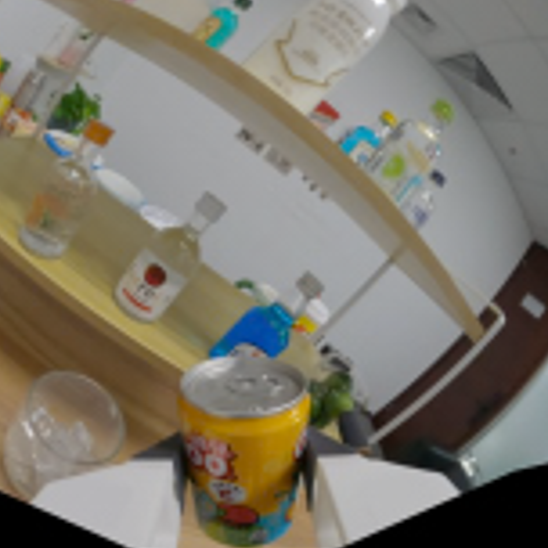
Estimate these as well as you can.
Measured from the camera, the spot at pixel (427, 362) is 272 centimetres away.
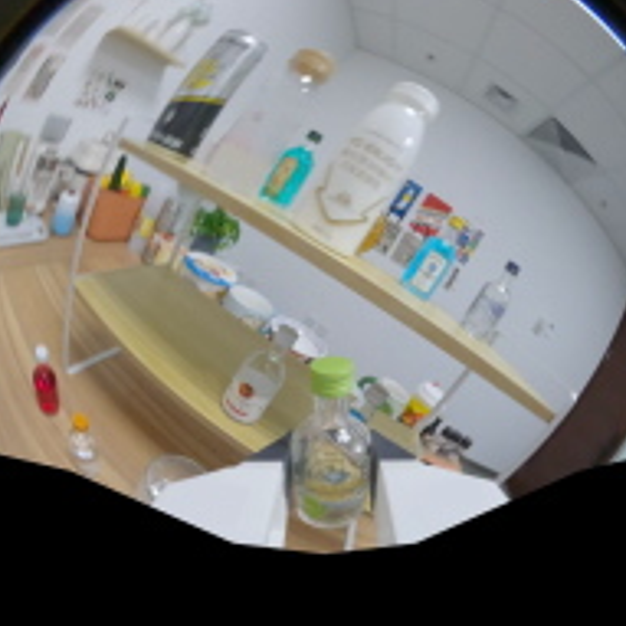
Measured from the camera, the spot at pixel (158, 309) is 31 centimetres away.
